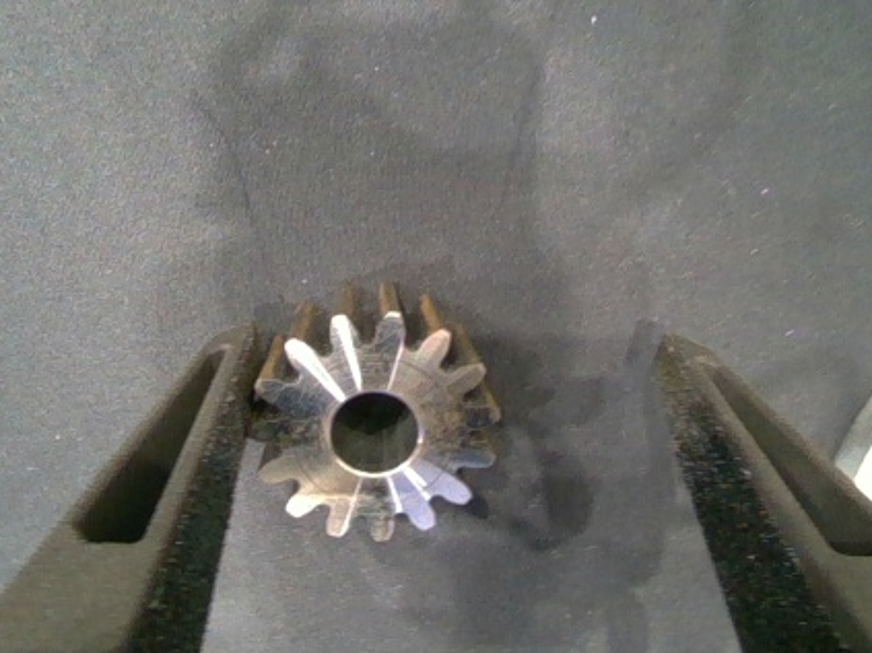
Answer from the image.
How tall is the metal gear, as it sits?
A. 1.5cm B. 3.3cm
B
